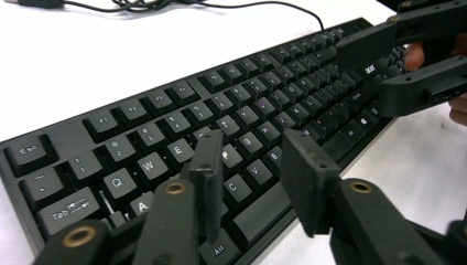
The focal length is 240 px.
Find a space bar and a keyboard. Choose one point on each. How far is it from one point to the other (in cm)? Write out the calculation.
Space bar: pixel (257, 219), depth: about 13.6 cm
Keyboard: pixel (85, 168), depth: about 12.5 cm
Gap across the image: about 9.6 cm
Depth gap = 13.6 - 12.5 = 1.1 cm
Total distance = sqrt(gap across the image^2 + depth gap^2) = sqrt(9.6^2 + 1.1^2) = 9.7 cm
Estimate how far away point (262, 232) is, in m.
0.134
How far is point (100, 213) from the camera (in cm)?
11.7
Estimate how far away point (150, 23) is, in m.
0.247
